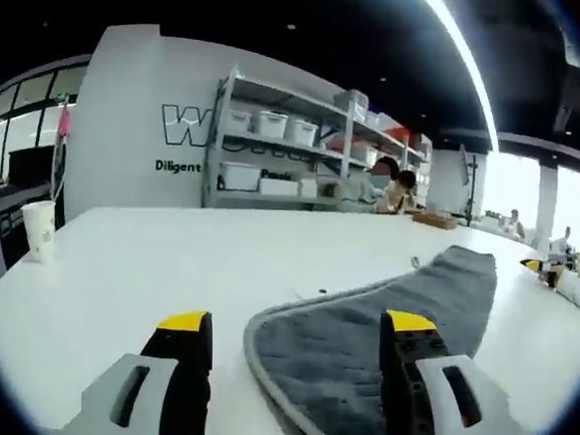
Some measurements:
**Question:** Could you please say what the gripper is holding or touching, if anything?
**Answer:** The gripper is open and doesn't appear to be holding anything.

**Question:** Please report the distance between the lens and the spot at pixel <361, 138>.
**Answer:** 11.3 feet

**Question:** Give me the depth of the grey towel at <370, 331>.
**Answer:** 0.6 feet

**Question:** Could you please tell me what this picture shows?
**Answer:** It shows a grey cloth lying on a large white table in a workshop-like room, with two yellow-tipped gripper fingers in the foreground and shelves and people in the background.

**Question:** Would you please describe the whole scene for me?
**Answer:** A wide-angle view looks across a white table with a grey cloth on it and a paper cup near the left edge. Behind the table, metal shelves hold white bins in front of a wall with lettering on it, and some people can be seen further back. The ceiling is dark with a bright strip light, and there are bright windows on the right.

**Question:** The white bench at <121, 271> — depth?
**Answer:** 0.7 feet

